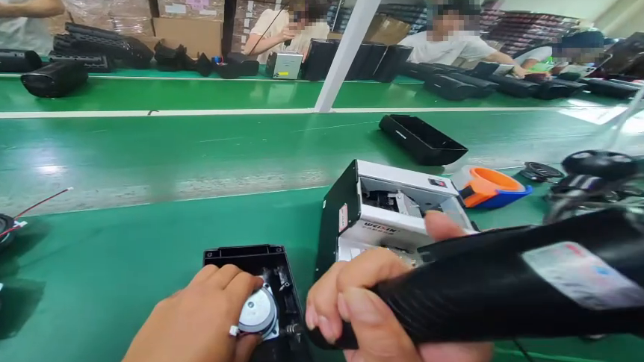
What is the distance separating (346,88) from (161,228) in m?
1.302

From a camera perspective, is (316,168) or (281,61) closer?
(316,168)

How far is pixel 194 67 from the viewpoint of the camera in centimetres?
85.1

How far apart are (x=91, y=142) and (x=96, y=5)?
2933 mm

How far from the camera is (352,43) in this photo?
0.622 m

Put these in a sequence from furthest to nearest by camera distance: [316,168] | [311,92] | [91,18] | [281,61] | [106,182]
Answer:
1. [91,18]
2. [311,92]
3. [281,61]
4. [316,168]
5. [106,182]

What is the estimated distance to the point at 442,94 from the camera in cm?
127.3

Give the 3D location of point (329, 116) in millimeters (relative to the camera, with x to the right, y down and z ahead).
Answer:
(29, -291, 806)

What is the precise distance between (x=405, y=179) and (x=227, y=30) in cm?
348.5

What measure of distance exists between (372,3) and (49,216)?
2.942 feet

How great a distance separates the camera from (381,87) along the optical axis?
1379 mm

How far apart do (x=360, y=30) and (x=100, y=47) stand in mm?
978

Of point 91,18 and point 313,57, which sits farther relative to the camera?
point 91,18

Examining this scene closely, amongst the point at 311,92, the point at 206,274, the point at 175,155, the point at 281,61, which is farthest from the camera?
the point at 311,92

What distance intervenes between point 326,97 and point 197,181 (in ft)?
1.843

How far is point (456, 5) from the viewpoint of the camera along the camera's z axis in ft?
4.763

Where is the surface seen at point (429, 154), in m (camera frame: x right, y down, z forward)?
(0.258, -0.095, 0.696)

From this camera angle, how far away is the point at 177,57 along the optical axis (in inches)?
32.06

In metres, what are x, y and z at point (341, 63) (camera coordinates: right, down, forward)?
(0.063, -0.452, 0.667)

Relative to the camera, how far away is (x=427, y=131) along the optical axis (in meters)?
0.731

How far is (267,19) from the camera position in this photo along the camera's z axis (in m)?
1.020

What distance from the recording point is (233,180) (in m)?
0.447

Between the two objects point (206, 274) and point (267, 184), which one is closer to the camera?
point (206, 274)
